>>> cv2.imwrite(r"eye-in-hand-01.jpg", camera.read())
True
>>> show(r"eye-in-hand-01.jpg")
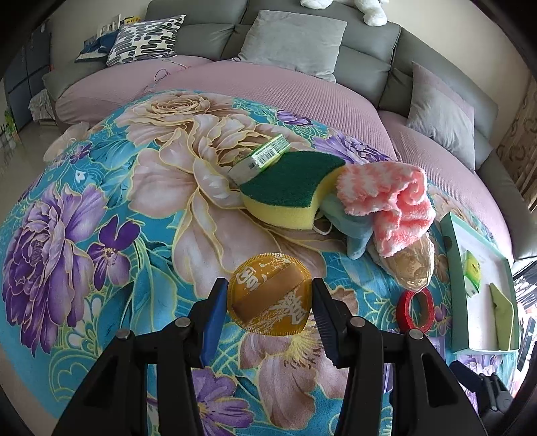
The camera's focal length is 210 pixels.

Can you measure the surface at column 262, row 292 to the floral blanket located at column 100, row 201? roughly 21.2 cm
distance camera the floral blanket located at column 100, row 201 roughly 17.8 cm
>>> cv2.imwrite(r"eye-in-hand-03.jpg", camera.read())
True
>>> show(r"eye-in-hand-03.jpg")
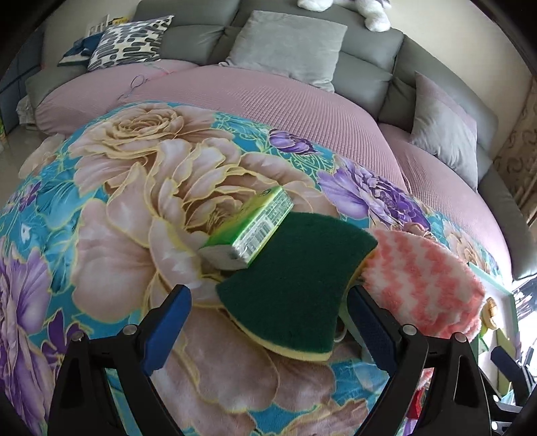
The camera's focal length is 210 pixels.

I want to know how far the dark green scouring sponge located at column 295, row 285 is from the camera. roughly 11.1 cm
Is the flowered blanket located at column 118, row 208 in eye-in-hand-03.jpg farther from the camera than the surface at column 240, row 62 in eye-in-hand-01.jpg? no
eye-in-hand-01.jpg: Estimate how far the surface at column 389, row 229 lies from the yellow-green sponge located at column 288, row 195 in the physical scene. roughly 8.5 cm
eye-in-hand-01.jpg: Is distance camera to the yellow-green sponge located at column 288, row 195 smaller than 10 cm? no
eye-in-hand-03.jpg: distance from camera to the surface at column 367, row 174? roughly 29.2 cm
